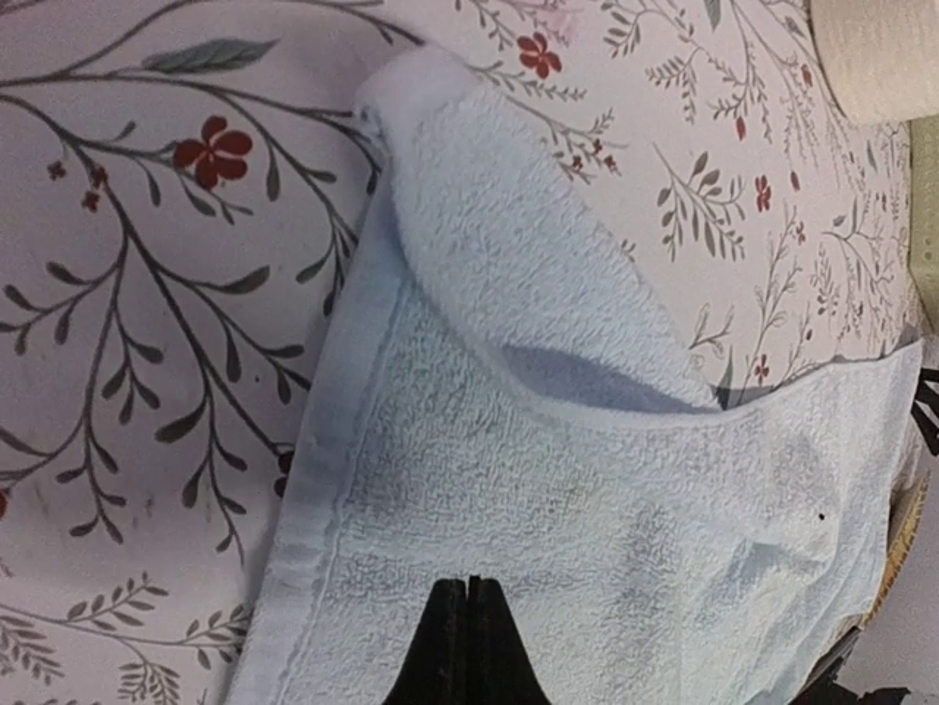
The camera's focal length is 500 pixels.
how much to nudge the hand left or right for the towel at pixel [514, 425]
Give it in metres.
right by 0.013 m
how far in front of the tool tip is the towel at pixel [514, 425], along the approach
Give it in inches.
about 1.9 in
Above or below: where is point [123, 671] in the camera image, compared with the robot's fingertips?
below
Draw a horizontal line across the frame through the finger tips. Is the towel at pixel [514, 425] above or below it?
above
